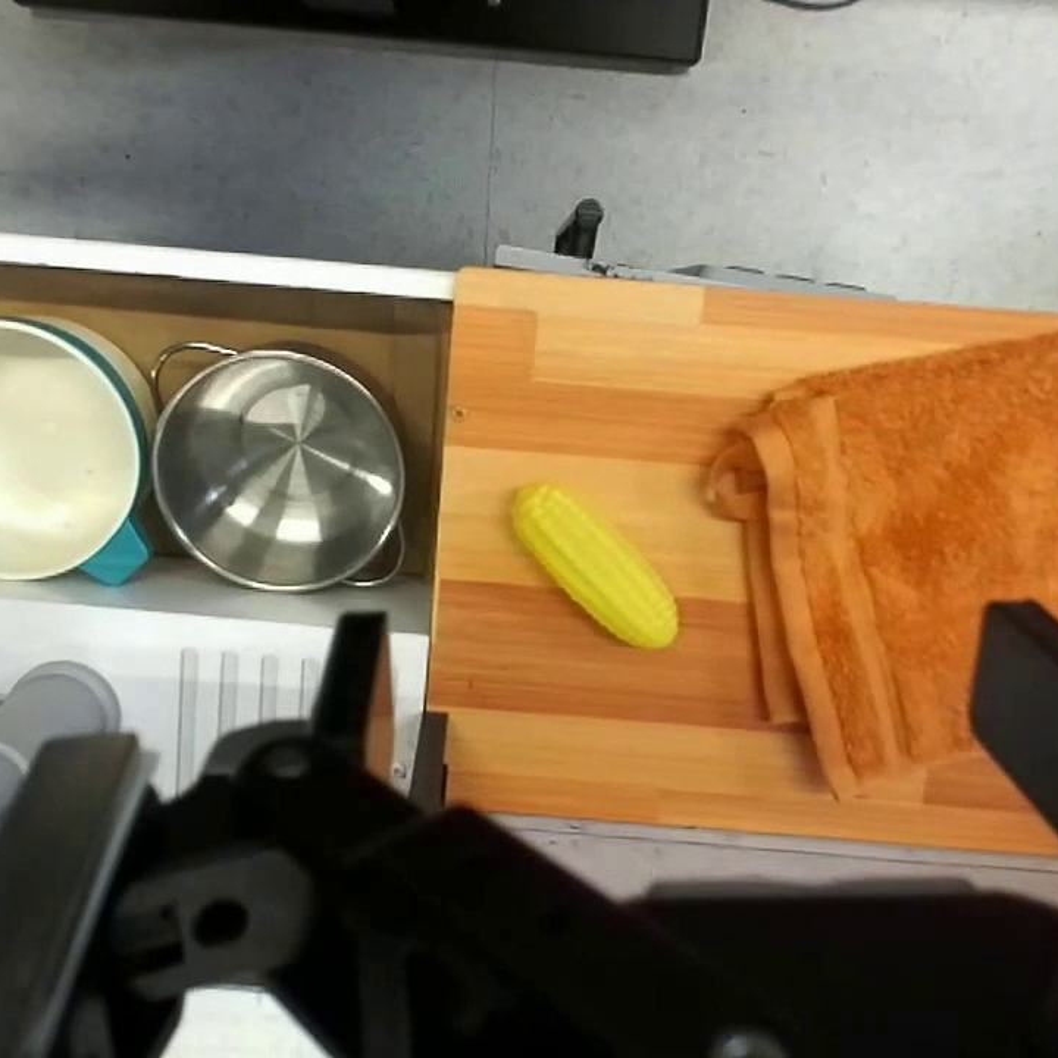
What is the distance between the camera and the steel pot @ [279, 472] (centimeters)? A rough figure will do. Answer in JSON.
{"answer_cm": 54}
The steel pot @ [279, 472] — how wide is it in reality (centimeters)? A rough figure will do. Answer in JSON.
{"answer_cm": 12}
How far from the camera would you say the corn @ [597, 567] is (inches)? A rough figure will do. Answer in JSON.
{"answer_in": 18}
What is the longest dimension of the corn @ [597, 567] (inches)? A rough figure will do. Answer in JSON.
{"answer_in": 4}
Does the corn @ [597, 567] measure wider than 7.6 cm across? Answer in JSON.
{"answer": false}
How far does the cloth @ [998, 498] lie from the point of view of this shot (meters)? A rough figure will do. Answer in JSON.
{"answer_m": 0.46}
